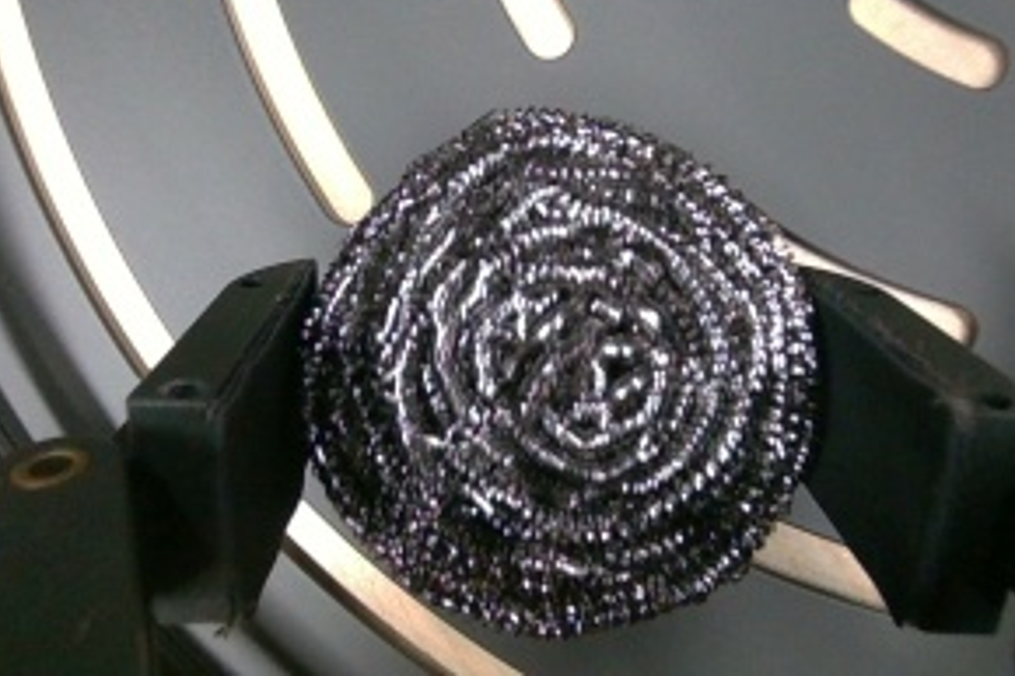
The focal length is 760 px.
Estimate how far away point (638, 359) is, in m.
0.07
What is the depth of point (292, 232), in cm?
12.2
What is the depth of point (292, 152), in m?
0.12
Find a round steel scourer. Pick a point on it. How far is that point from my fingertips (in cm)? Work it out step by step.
Where the fingertips would meet: at (531, 299), depth ≈ 11.2 cm
Round steel scourer: at (561, 359), depth ≈ 6.7 cm
Ahead = object depth − fingertip depth = 6.7 − 11.2 = -4.5 cm
Right of the fingertips ≈ -0.1 cm
Down from the fingertips ≈ 0.3 cm
Total distance = √(ahead² + right² + down²) = √((-4.5)² + (-0.1)² + 0.3²) = 4.5 cm
